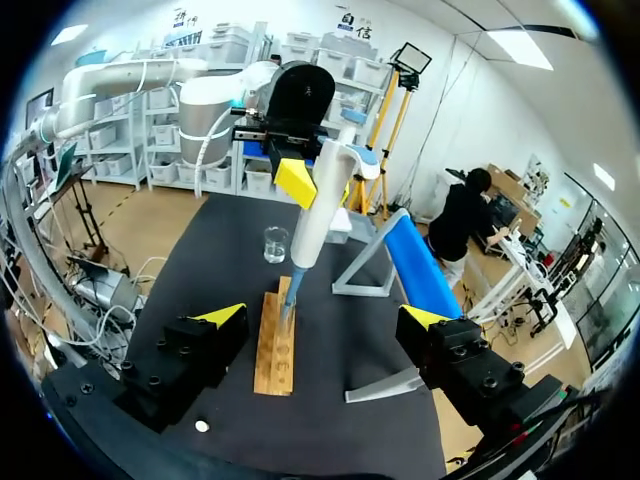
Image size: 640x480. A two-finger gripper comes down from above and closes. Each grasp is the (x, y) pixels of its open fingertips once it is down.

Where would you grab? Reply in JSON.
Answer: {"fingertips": [[260, 241], [290, 244]]}

